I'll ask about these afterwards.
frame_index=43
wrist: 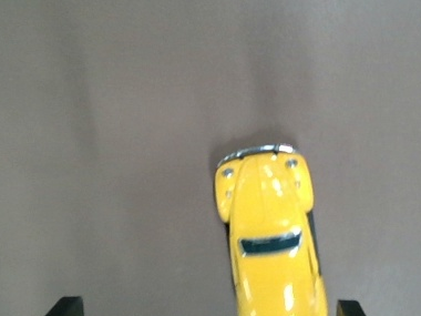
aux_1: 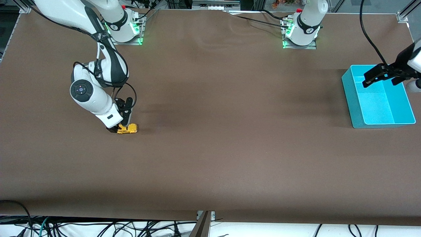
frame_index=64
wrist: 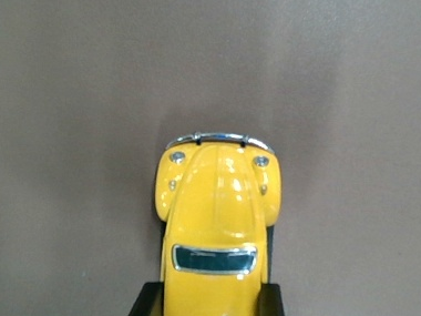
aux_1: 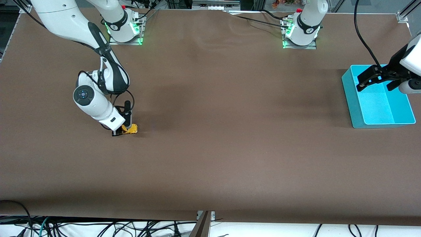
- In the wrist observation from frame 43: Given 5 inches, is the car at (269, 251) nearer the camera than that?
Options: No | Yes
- No
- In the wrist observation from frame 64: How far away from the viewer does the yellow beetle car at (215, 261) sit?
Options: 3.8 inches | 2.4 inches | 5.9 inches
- 5.9 inches
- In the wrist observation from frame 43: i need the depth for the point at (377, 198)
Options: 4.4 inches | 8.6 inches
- 8.6 inches
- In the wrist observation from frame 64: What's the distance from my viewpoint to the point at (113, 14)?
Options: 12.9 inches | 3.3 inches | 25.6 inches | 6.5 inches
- 6.5 inches
